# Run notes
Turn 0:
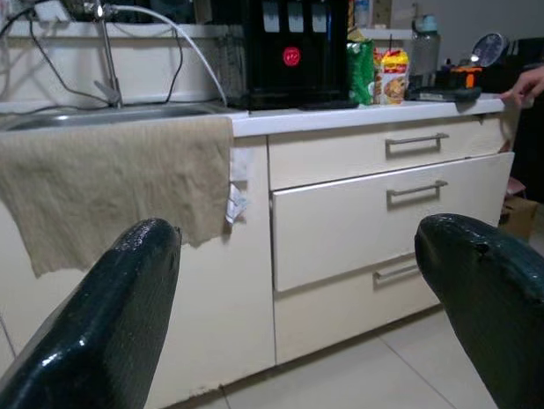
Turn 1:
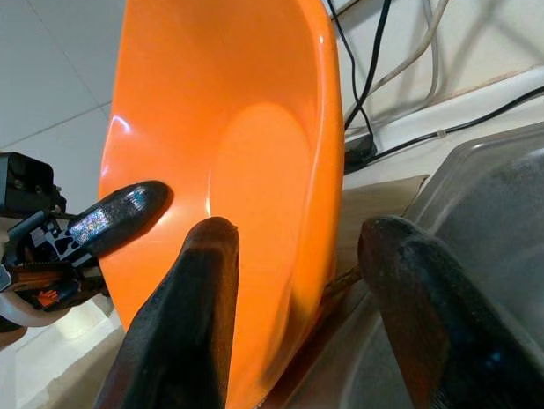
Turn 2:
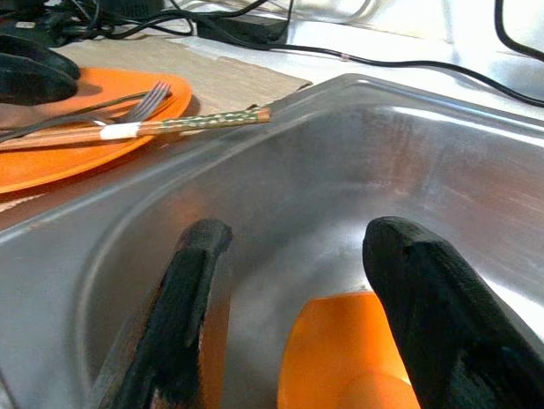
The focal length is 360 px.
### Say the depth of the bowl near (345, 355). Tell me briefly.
The depth of the bowl near (345, 355) is 11.2 inches.

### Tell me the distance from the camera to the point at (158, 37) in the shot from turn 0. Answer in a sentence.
Along the camera's viewing axis, the point at (158, 37) in the shot from turn 0 is 42.6 inches out.

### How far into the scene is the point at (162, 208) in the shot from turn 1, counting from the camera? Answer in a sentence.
The point at (162, 208) in the shot from turn 1 is at a depth of 9.2 inches.

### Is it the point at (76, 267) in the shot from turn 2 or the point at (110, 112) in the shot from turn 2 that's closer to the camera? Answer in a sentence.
Comparing how far the point at (76, 267) in the shot from turn 2 and the point at (110, 112) in the shot from turn 2 are from the camera, the nearer is the point at (76, 267) in the shot from turn 2.

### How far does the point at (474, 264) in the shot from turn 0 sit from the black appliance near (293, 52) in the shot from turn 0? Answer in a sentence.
A string stretched from the black appliance near (293, 52) in the shot from turn 0 to the point at (474, 264) in the shot from turn 0 would measure 36.1 inches.

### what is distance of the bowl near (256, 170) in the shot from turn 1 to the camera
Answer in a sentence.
Relative to the camera, the bowl near (256, 170) in the shot from turn 1 sits at a depth of 7.9 inches.

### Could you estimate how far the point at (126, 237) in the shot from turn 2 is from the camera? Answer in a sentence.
From the lens, the point at (126, 237) in the shot from turn 2 is about 7.7 inches away.

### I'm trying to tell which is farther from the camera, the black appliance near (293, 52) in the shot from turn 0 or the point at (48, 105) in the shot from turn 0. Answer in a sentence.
From the camera's viewpoint, the farther of the black appliance near (293, 52) in the shot from turn 0 and the point at (48, 105) in the shot from turn 0 is the point at (48, 105) in the shot from turn 0.

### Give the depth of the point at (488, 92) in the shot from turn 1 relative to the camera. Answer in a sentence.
The camera sees the point at (488, 92) in the shot from turn 1 at a depth of 16.0 inches.

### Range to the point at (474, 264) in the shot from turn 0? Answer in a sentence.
The camera sees the point at (474, 264) in the shot from turn 0 at a depth of 3.0 inches.

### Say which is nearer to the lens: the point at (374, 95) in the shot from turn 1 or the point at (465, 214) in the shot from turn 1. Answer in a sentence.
Comparing the point at (374, 95) in the shot from turn 1 with the point at (465, 214) in the shot from turn 1, the nearer to the camera is the point at (465, 214) in the shot from turn 1.

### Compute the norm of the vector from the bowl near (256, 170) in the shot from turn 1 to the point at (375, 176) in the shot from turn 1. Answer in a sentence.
Taking depth into account, the bowl near (256, 170) in the shot from turn 1 and the point at (375, 176) in the shot from turn 1 are 11.5 inches apart.

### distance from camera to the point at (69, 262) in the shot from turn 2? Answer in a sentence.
The range from the camera to the point at (69, 262) in the shot from turn 2 is 6.3 inches.

